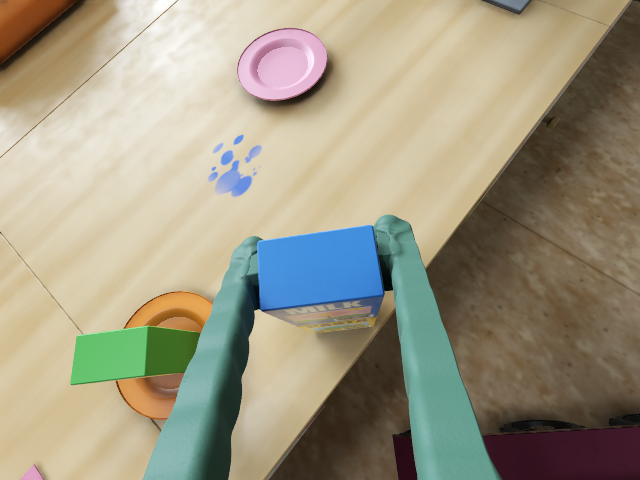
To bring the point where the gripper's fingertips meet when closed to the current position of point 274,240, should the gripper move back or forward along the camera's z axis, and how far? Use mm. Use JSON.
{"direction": "back", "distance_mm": 35}

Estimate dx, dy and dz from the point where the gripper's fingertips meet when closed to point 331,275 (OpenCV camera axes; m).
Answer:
(0.003, 0.009, -0.043)

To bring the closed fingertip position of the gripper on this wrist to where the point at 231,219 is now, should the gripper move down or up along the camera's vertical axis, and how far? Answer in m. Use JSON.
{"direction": "up", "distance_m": 0.024}

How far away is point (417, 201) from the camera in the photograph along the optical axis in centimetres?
29.5

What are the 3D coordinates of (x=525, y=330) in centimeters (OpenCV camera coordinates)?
(52.7, 23.2, 84.5)

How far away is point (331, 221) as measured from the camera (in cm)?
30.0

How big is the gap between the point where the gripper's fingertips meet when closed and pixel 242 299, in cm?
6.1

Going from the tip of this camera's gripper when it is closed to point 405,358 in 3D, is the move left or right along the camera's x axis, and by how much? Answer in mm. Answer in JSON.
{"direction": "right", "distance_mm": 20}

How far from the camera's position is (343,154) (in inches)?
12.65

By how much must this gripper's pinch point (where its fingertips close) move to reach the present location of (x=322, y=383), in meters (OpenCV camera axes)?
(0.000, 0.107, 0.084)

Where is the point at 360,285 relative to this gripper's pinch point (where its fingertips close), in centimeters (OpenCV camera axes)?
(1.4, 1.3, -4.6)

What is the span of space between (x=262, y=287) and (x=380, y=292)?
0.05m

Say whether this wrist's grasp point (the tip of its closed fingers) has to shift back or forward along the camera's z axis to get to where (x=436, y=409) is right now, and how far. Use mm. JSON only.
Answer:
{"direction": "back", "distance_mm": 108}

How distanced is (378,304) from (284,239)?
0.164 feet

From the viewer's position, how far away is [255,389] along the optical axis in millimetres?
262

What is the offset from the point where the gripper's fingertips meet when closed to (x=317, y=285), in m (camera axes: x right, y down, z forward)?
(-0.002, 0.013, -0.044)

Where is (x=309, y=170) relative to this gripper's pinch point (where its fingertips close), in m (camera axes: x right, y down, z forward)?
(-0.012, -0.072, 0.147)

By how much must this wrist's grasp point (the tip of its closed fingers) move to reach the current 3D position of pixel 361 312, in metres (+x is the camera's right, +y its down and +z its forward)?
(0.019, 0.032, -0.007)

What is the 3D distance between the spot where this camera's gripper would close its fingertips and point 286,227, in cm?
13.6

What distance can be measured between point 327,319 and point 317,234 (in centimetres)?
6.3
